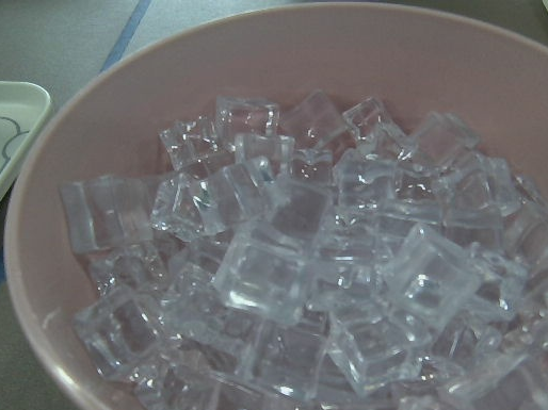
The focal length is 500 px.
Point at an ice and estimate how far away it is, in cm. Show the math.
Pixel: (106, 207)
Endpoints: (67, 219), (149, 203)
Apparent span = √((149 − 67)² + (219 − 203)²) = 84 px
True span ≈ 3.0 cm
Distance = focal length × true span / apparent span = 500 × 3.0 / 84 = 17.9 cm
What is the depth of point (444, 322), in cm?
15.6
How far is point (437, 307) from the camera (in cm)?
15.9
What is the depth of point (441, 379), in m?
0.152
